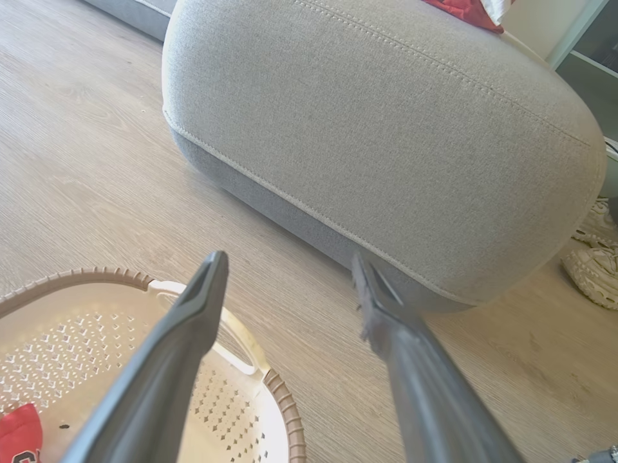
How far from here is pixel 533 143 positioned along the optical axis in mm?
306

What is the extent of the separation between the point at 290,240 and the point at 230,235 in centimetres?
10.4

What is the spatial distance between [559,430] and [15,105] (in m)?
1.086

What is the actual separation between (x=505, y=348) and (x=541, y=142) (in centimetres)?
39.8

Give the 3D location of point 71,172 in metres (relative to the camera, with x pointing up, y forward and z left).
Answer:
(0.098, 0.495, 0.391)

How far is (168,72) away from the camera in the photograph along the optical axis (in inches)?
17.03

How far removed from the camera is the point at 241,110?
40.5 cm

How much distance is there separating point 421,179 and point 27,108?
0.717 meters

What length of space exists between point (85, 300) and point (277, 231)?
34.9 cm

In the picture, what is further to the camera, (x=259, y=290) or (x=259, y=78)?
(x=259, y=290)

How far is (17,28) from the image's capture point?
0.745 meters

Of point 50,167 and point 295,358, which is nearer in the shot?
point 295,358

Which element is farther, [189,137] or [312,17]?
[189,137]

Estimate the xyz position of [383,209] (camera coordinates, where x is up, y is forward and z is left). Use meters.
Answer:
(0.027, 0.387, -0.090)

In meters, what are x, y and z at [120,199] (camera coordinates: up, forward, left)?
(0.051, 0.492, 0.303)

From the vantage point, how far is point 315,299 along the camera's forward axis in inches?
19.35

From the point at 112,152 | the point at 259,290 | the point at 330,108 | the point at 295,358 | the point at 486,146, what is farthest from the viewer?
the point at 112,152

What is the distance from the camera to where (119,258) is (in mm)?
422

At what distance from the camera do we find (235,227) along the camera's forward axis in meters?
0.536

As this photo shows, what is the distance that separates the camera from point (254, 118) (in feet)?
1.323

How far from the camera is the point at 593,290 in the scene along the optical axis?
751 mm

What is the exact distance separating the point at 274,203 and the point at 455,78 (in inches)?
11.02

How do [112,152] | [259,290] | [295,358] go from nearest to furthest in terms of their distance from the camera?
[295,358]
[259,290]
[112,152]
